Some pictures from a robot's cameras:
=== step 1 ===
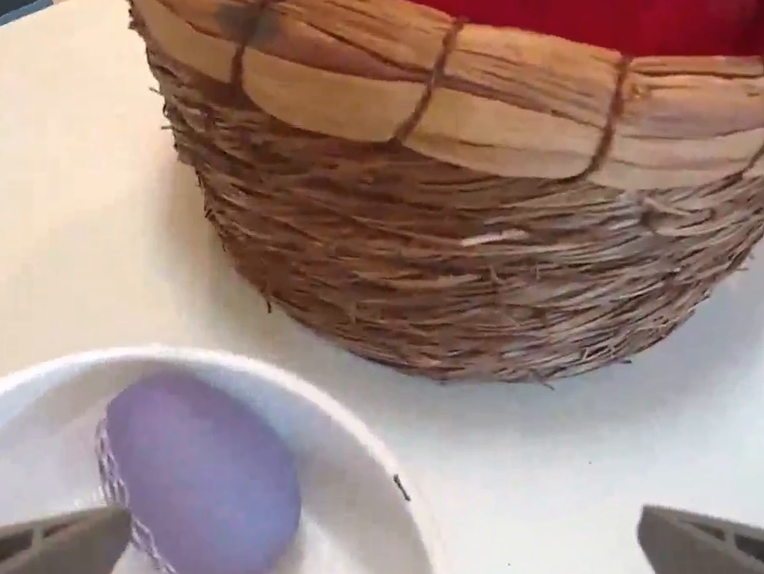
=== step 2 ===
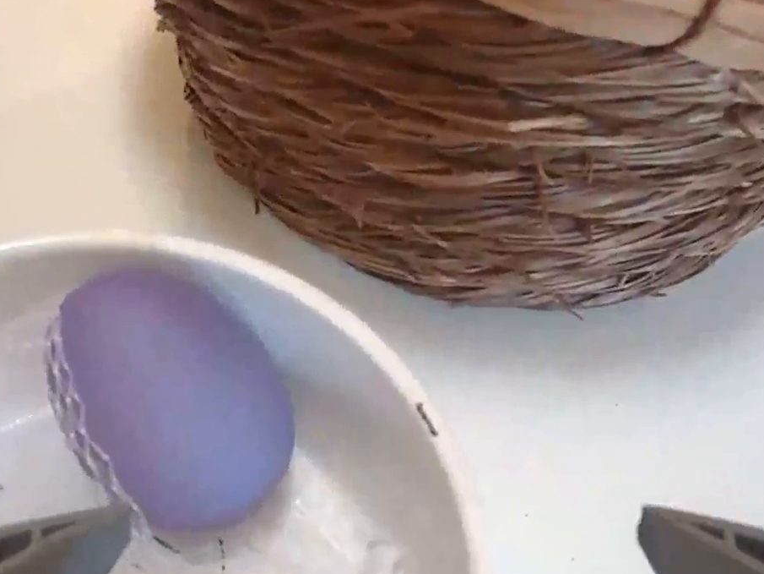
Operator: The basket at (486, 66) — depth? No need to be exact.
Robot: 15 cm
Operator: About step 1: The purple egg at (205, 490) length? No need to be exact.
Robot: 5 cm
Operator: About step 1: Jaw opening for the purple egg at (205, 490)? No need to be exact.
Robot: 4 cm
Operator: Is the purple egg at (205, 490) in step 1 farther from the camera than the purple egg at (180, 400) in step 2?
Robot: yes
